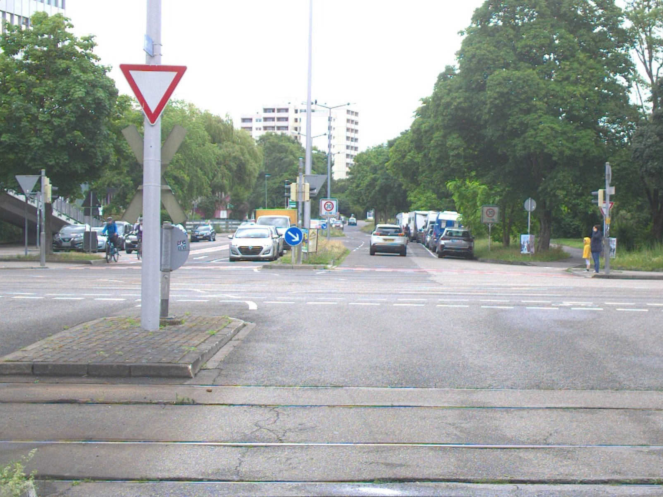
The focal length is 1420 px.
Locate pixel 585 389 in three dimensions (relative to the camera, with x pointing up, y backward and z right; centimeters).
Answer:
(-133, -1353, 243)

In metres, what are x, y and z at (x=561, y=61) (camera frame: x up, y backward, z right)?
(8.59, -65.45, 10.62)

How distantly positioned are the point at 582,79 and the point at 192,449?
57.1 m

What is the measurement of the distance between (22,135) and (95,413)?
40608 mm

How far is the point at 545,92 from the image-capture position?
2528 inches

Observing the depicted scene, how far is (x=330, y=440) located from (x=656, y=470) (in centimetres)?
231

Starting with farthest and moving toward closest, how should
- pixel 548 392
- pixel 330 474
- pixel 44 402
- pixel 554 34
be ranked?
pixel 554 34 > pixel 548 392 > pixel 44 402 > pixel 330 474

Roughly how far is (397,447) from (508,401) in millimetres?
2822

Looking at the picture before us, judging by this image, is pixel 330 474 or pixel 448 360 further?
pixel 448 360

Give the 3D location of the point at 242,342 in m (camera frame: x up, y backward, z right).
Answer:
(-1.11, -16.83, -1.06)

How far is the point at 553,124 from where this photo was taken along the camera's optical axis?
63456 millimetres

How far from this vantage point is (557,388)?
530 inches

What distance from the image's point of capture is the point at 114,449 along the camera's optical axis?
9564 millimetres

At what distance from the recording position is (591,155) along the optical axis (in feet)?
213

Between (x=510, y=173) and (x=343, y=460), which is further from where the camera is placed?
(x=510, y=173)

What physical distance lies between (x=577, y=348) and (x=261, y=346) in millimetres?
3654

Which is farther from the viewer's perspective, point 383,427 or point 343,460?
point 383,427

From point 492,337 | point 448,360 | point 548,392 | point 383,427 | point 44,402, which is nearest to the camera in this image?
point 383,427

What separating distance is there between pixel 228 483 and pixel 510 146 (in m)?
62.5

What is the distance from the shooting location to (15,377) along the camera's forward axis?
44.7 feet

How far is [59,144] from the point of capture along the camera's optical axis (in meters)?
50.8

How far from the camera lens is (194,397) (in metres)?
12.3

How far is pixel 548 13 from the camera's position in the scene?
67319mm
